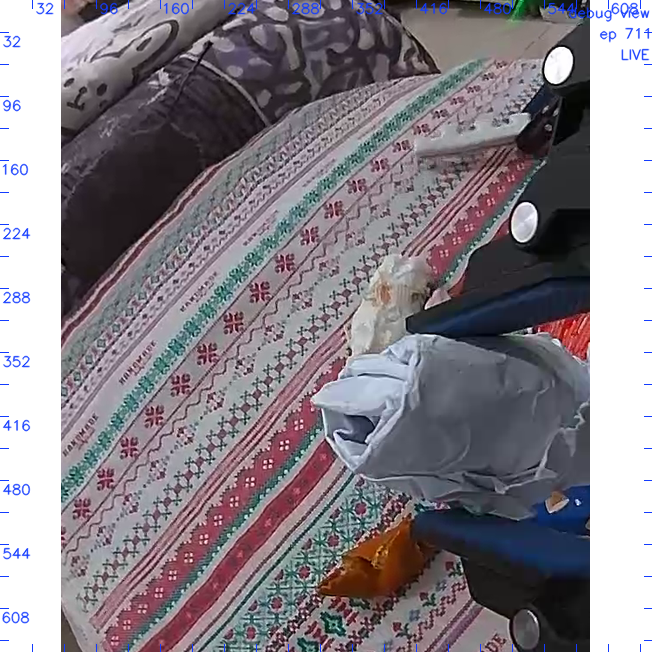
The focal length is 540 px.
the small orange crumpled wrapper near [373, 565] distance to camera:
22.8 cm
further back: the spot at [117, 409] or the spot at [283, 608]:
the spot at [117, 409]
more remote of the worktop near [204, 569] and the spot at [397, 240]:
the spot at [397, 240]
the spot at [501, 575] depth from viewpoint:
8.0 cm
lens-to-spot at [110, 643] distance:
26.5 cm
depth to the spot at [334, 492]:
27.8 cm
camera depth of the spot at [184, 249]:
45.9 cm
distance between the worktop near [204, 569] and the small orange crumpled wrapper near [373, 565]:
10.9 cm
